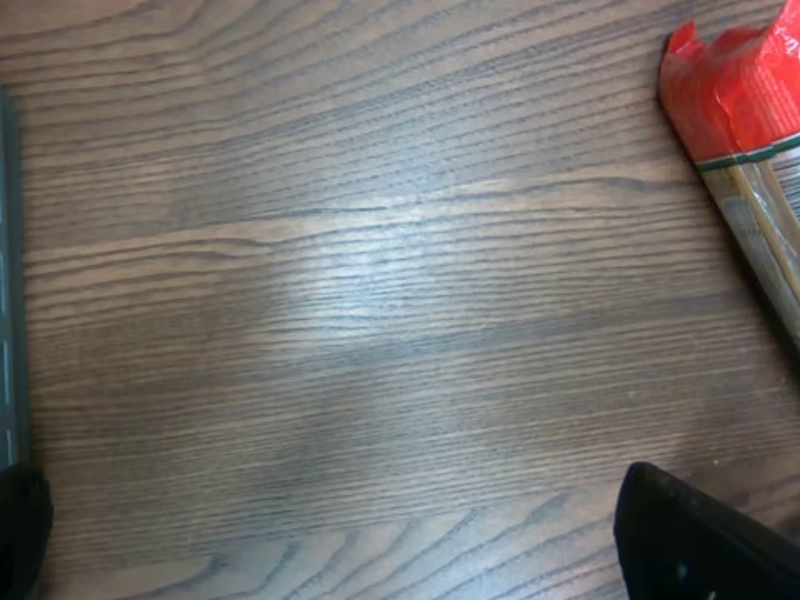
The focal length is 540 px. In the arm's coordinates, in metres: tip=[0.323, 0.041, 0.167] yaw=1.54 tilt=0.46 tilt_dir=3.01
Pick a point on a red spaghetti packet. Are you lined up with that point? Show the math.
Red spaghetti packet: at (760, 84)
Going straight down, the gripper lands at: (304, 371)
Error right in the picture ≈ 0.195 m
Error up in the picture ≈ 0.130 m
Picture right, in the arm's axes = (cos(yaw), sin(yaw)) = (cos(1.54), sin(1.54)) = (0.031, 1.000)
Picture up, in the arm's axes = (-sin(yaw), cos(yaw)) = (-1.000, 0.031)
Move = error right × picture right + error up × picture up = 0.195 × (0.031, 1.000) + 0.130 × (-1.000, 0.031) = (-0.124, 0.199) m
Target = tip + move = (0.323, 0.041) + (-0.124, 0.199) = (0.199, 0.240) m
Length of the move = √((-0.124)² + 0.199²) = 0.234 m
Lined up (within 0.02 m)? 0.234 ≥ 0.02, so no
